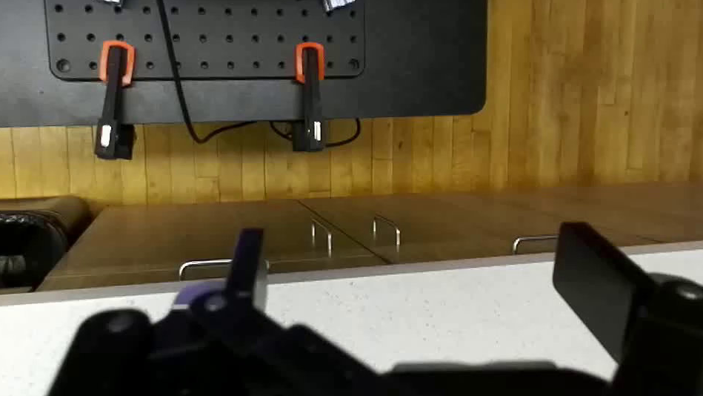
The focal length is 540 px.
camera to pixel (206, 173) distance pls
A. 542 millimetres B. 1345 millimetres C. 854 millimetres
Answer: B.
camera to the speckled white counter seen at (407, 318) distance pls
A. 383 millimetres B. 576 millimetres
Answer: B.
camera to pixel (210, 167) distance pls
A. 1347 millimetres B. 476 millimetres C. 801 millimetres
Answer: A.
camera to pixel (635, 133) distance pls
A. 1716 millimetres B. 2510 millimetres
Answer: A.
